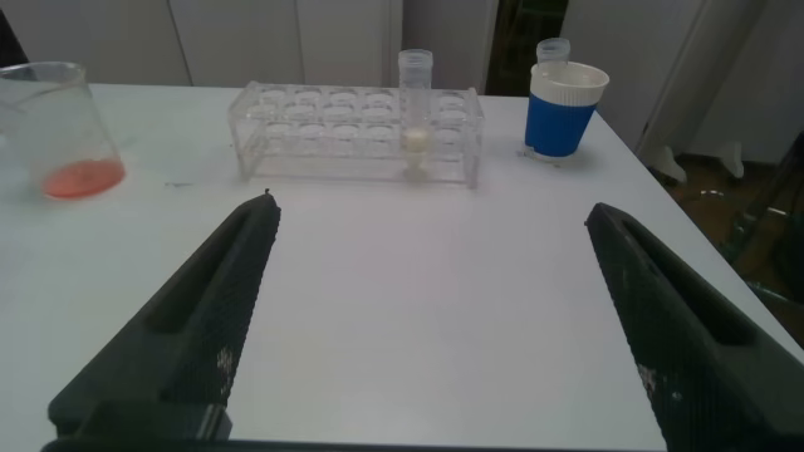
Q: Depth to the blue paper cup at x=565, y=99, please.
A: Somewhere near 0.402 m.
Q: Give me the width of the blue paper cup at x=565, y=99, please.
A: About 0.062 m, judging by the image.
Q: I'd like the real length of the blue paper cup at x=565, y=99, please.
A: Roughly 0.099 m at its longest.
